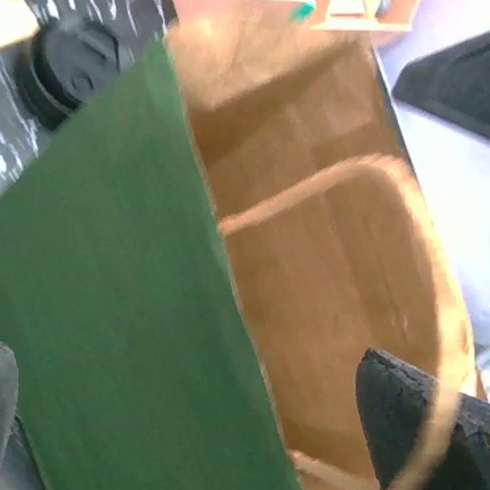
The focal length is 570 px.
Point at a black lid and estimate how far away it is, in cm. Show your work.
Location: (70, 58)
Edge pixels: (23, 99), (107, 29)
Span in the image = √((107 − 23)² + (99 − 29)²) = 109 px
Real span ≈ 8.6 cm
Distance = focal length × real span ÷ span in the image = 570 × 8.6 ÷ 109 = 45.0 cm
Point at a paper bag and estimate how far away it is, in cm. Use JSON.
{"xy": [186, 486], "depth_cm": 22.9}
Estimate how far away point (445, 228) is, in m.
0.760
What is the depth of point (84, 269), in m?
0.245
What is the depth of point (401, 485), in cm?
11.7
